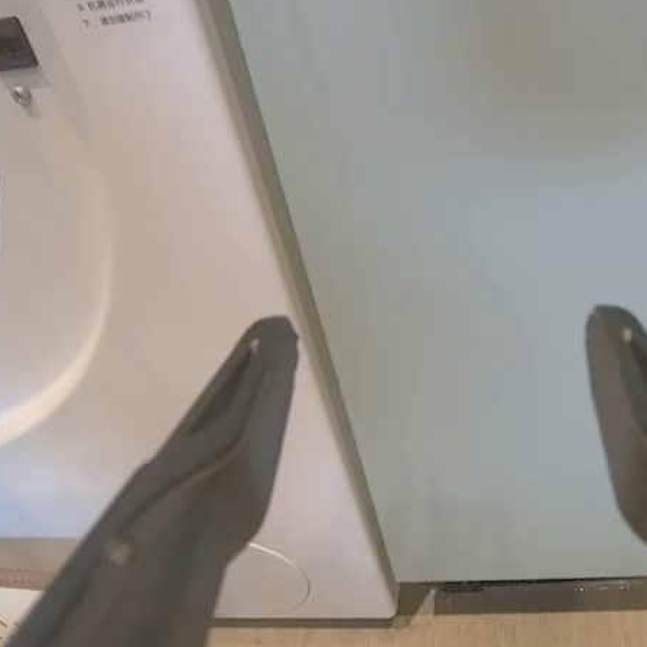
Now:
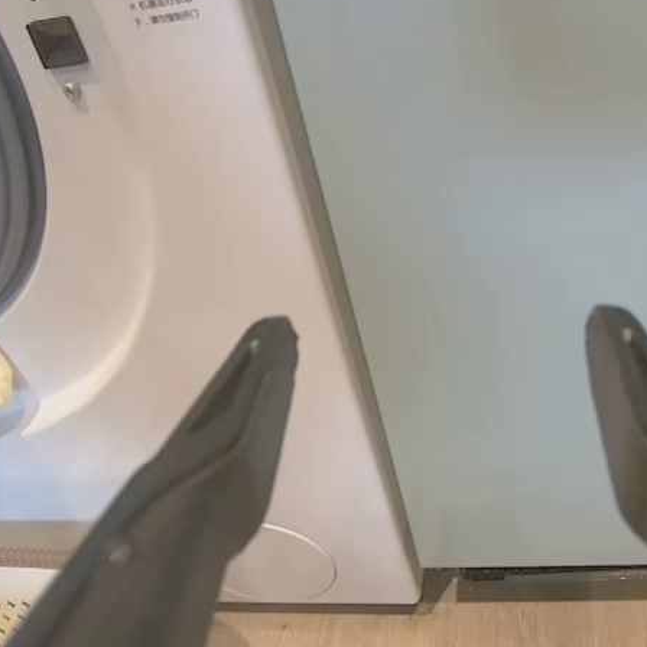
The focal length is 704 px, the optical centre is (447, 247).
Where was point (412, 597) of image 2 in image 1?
[388, 611]
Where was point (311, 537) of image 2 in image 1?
[283, 553]
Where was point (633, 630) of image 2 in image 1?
[612, 641]
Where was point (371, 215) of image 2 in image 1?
[337, 225]
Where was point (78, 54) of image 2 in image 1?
[27, 56]
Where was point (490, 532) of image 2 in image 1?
[466, 546]
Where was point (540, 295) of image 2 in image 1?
[514, 306]
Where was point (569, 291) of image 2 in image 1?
[544, 302]
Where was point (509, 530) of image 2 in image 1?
[485, 544]
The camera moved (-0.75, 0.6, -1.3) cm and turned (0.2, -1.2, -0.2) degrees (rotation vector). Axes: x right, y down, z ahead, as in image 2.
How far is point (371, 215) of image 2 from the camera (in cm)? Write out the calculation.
In image 1: (337, 225)
Lens distortion: small
Corrected for the turn = (337, 225) rotated by (-0.2, 1.2, 0.2) degrees = (352, 227)
Disparity in x = 352 - 371 = -19 px
Pixels from centre = 352 - 447 = -95 px
Depth = (focal length * move right - pixels from centre * move ahead) / disparity = (704 * (-0.75) - (-95) * (-1.3)) / (-19) = (-528 - 123.5) / (-19) = -651.5 / (-19) = 34.3 cm
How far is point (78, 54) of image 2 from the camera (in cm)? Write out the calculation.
In image 1: (27, 56)
Lens distortion: too large to triangulate
Depth by eye: about 32.3 cm
